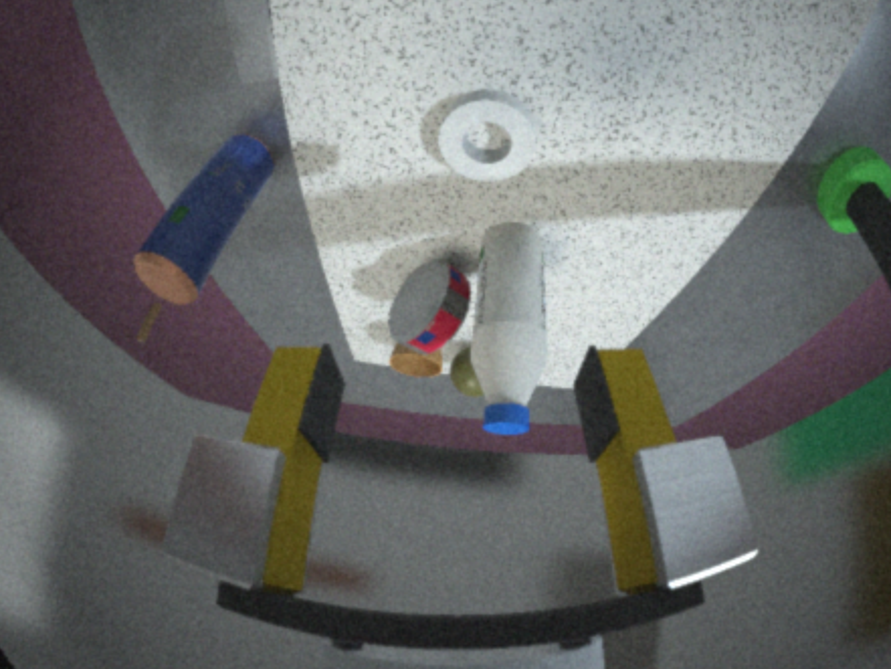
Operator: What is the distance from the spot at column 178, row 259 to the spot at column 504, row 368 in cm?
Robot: About 21.5 cm.
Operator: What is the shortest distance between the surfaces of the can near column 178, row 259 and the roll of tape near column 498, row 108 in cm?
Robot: About 14.0 cm.
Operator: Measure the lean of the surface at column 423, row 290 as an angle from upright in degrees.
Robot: About 0 degrees.
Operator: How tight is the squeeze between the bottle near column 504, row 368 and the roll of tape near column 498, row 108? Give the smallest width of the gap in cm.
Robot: About 5.6 cm.
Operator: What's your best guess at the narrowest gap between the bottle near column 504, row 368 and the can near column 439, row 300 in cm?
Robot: About 1.3 cm.
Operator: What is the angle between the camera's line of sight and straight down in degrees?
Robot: About 61 degrees.
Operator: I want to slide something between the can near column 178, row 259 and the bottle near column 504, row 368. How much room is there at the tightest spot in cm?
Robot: About 18.9 cm.
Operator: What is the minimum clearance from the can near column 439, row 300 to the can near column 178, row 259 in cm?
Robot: About 16.2 cm.
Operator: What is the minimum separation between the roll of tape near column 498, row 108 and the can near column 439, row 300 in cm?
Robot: About 9.1 cm.
